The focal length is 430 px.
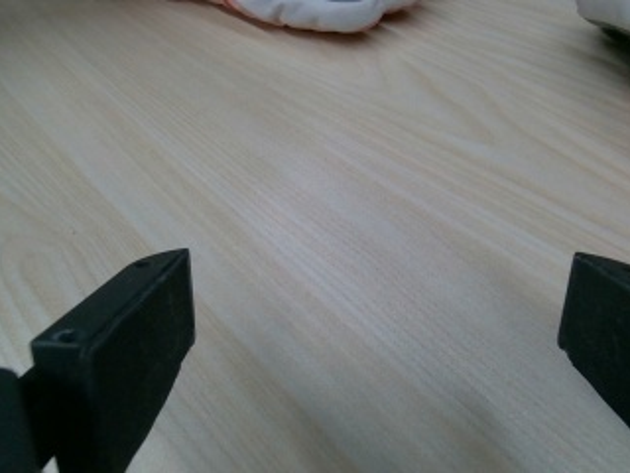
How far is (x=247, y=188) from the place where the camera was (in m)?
0.176

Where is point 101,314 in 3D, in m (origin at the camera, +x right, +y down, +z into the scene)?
(-0.032, 0.012, 0.065)

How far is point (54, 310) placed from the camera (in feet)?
0.494

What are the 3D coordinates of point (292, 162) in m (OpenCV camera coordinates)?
(-0.009, -0.031, 0.183)

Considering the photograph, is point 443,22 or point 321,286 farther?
point 443,22

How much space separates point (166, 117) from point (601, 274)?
0.188m

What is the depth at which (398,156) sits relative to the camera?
18.0 centimetres

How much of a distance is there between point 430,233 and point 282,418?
3.23 inches

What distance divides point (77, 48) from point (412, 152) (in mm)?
199

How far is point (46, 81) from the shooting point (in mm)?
228

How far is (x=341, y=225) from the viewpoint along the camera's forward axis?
16.2 cm

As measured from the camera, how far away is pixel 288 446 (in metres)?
0.121

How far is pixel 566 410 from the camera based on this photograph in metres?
0.120

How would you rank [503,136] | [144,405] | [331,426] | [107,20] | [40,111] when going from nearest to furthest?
[144,405] < [331,426] < [503,136] < [40,111] < [107,20]

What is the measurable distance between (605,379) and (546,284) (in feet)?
0.224

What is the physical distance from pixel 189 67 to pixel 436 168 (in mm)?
140

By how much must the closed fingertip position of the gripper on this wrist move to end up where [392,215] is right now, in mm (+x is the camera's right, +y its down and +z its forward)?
(16, -14, 51)

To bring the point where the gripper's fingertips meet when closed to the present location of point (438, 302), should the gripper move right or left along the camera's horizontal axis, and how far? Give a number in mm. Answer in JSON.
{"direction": "right", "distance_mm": 27}

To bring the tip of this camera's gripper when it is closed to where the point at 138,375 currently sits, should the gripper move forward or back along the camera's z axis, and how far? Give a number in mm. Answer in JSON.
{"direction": "back", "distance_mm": 42}

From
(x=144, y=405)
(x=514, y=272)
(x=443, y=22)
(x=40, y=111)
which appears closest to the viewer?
(x=144, y=405)

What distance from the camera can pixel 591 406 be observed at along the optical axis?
120mm

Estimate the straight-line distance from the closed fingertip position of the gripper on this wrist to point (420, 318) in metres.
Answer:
0.040

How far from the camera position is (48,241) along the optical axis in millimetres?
168

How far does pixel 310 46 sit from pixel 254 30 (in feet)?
0.118

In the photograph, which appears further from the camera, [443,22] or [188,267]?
[443,22]

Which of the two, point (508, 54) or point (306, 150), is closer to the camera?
point (306, 150)

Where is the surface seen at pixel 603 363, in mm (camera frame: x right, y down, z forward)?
(55, 24, 79)
